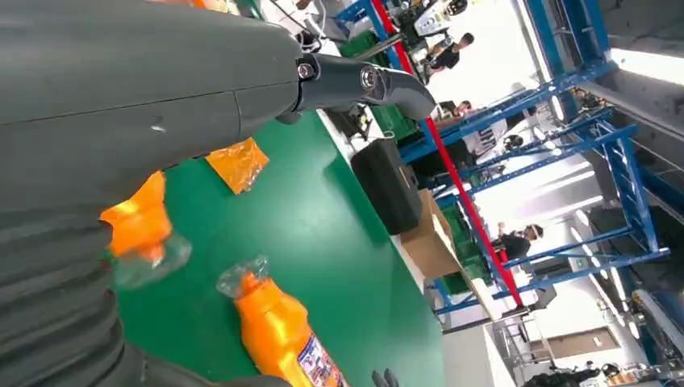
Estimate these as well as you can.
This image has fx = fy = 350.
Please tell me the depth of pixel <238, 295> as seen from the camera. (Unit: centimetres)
Maybe 39.1 cm.

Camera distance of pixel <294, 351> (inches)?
Pixel <294, 351> sits about 15.2 in away.

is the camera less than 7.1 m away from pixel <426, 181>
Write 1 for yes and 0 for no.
1

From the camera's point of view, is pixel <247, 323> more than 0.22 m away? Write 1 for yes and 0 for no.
1

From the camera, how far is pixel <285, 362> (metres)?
It's about 0.377 m away.

